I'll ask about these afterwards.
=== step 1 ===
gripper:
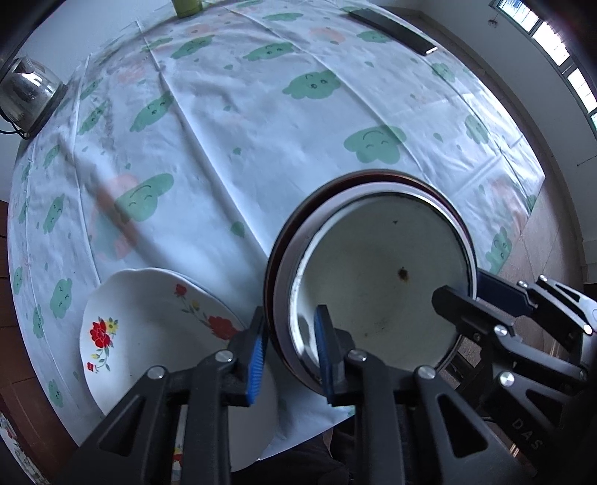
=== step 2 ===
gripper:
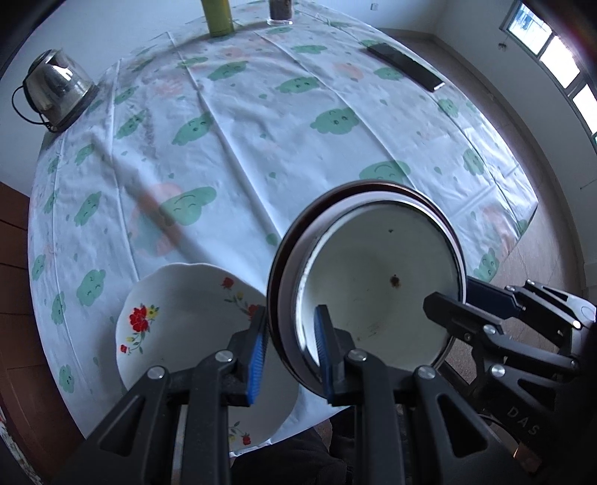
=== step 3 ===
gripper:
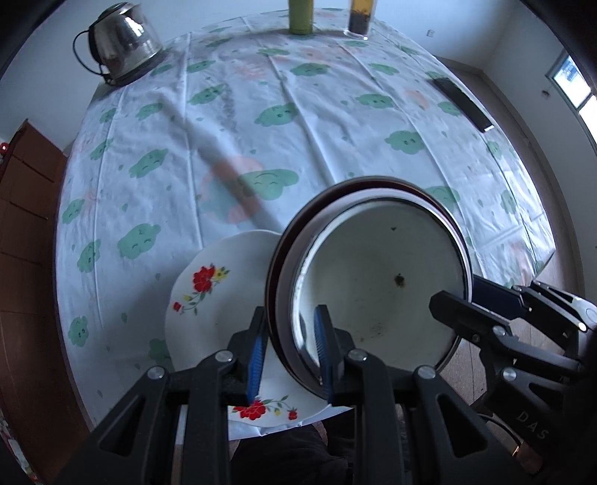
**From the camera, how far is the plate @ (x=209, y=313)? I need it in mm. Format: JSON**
{"answer_mm": 205}

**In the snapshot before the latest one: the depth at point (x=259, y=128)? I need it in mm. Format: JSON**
{"answer_mm": 250}

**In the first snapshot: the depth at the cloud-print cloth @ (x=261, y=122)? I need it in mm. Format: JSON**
{"answer_mm": 188}

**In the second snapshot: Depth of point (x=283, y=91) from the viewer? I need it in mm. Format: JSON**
{"answer_mm": 265}

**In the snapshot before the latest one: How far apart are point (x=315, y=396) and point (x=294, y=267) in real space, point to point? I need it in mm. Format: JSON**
{"answer_mm": 163}

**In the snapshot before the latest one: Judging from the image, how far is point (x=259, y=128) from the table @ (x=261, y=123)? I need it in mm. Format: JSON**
{"answer_mm": 9}

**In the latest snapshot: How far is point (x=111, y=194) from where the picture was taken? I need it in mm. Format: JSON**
{"answer_mm": 260}

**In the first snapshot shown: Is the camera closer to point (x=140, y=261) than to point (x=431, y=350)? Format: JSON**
{"answer": false}

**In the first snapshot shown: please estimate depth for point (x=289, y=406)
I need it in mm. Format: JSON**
{"answer_mm": 159}

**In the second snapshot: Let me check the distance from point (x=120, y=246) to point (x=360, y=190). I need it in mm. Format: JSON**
{"answer_mm": 271}

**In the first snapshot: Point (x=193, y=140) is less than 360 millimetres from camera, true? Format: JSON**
{"answer": true}

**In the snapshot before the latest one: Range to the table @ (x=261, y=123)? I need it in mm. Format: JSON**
{"answer_mm": 252}

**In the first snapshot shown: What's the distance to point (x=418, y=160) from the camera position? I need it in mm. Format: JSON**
{"answer_mm": 186}

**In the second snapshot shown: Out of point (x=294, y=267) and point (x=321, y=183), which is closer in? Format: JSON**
{"answer": "point (x=294, y=267)"}

